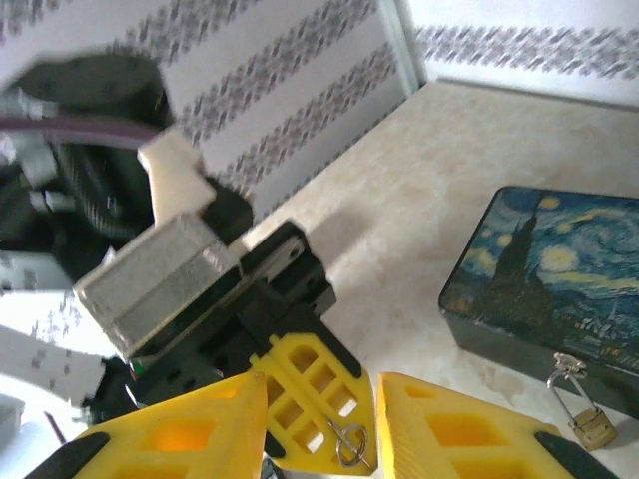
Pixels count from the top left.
Operator: Can you tell how far the spot at pixel (189, 32) is from the camera? Round it. Spell it out.
Robot: sixty-two centimetres
Operator: How far away from the viewer does the small brass padlock at pixel (591, 427) sit? Round it. Spell it out.
Robot: thirty-two centimetres
Operator: What's the depth of the spot at pixel (117, 30) in this frame? Round it. Spell it out.
Robot: fifty-seven centimetres
Operator: Could you estimate how far the spot at pixel (155, 56) is from the camera? Round it. Spell it out.
Robot: sixty-one centimetres
Operator: Which is more close to camera, the spot at pixel (297, 176) or the spot at pixel (564, 407)?
Robot: the spot at pixel (564, 407)
